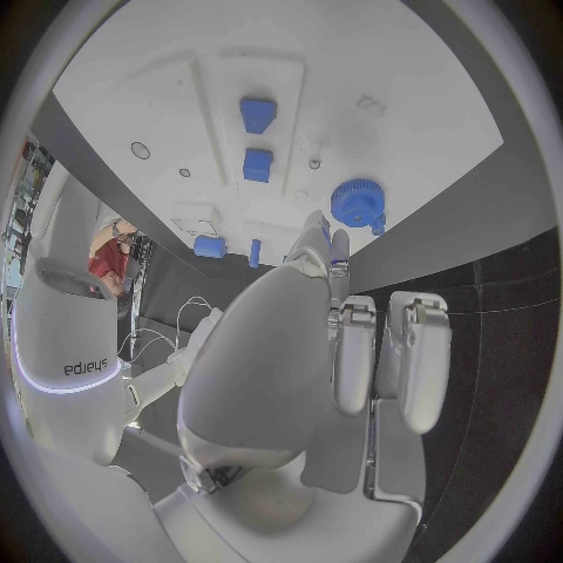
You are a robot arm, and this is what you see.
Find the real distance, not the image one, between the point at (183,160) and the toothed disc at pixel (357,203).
0.177 meters
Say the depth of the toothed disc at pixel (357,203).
0.145 meters
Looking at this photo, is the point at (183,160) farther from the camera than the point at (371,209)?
No
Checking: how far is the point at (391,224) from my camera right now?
0.187 meters
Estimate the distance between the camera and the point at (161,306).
1.145 meters
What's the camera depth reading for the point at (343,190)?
0.147 meters
